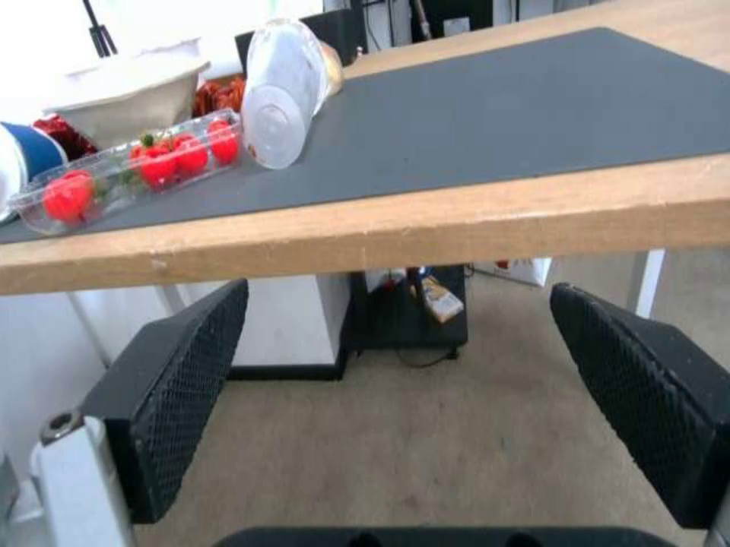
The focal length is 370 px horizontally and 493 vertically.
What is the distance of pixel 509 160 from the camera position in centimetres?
23.9

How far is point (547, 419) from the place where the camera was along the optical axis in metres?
0.956

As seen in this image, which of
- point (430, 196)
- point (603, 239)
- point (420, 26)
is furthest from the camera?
point (420, 26)

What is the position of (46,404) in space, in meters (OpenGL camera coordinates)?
(-0.978, -0.291, -1.118)

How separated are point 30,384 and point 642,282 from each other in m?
1.622

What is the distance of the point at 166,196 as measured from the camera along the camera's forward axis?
330 millimetres

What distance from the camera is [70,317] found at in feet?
3.909

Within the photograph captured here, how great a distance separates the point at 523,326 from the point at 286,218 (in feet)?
3.683

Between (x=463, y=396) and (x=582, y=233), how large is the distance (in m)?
0.927

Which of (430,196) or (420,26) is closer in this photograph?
(430,196)

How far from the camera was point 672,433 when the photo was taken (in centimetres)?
7.5

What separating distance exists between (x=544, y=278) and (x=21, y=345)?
1.671 metres

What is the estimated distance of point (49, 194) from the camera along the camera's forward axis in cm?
30.1

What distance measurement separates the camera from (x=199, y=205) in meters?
0.300

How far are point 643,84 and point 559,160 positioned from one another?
0.137 meters

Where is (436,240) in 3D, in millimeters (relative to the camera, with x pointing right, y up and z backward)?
(39, 15, -204)

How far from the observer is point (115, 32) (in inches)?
33.17

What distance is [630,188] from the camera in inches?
7.29

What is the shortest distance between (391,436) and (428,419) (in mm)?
107

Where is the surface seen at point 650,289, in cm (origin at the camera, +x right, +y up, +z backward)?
(61.0, -1.8, -78.2)

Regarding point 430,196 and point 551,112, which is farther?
point 551,112

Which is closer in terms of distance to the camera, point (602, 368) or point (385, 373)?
point (602, 368)

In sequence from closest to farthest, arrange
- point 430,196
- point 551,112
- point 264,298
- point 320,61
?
point 430,196, point 551,112, point 320,61, point 264,298
